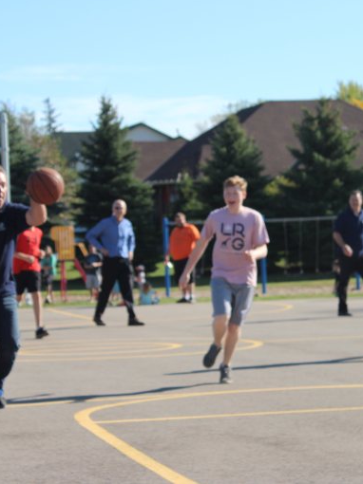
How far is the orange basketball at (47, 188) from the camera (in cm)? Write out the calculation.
Edges: (26, 186), (64, 186)
Actual size ≈ 30.1 cm
Size in pixels = 64 - 26 = 38 px
Focal length ≈ 1150 px
Distance = focal length × actual size / size in pixels = 1150 × 30.1 / 38 = 910.9 cm
